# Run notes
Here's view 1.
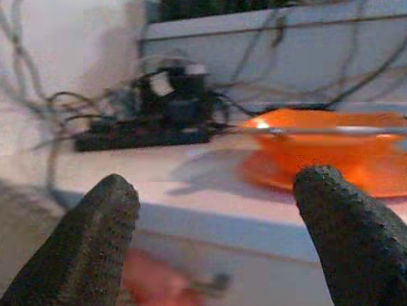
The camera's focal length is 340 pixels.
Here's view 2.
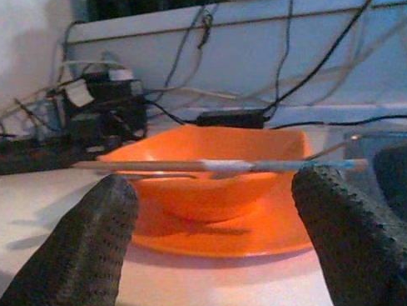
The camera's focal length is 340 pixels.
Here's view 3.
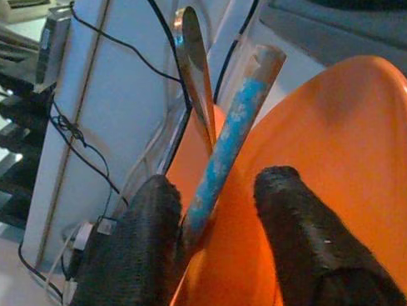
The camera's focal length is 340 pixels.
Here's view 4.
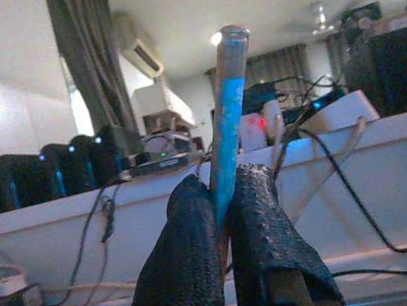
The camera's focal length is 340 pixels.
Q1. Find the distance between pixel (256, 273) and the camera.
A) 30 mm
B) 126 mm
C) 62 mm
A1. C

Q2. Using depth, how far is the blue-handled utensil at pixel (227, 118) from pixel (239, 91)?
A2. 8 mm

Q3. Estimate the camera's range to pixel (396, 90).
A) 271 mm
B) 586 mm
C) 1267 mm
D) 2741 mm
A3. B

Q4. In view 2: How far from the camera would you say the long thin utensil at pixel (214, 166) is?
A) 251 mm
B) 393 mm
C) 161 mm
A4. A

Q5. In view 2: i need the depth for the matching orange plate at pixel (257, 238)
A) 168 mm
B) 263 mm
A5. B

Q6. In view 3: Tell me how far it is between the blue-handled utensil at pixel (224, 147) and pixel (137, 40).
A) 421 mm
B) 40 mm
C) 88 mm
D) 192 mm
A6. A

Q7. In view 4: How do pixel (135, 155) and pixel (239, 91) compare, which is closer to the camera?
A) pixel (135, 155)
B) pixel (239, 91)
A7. B

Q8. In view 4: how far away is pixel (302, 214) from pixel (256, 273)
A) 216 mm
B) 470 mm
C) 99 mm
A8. B

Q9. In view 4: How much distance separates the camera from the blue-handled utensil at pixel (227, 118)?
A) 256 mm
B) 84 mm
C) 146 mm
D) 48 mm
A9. B

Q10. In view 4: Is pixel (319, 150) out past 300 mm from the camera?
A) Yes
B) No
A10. A

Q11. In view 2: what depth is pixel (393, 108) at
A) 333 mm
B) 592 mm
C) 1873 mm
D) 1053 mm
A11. B

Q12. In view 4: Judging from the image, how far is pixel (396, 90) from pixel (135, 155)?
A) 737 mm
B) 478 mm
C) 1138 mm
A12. B

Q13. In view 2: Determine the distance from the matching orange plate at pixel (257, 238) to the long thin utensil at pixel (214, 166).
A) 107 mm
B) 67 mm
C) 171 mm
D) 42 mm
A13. B

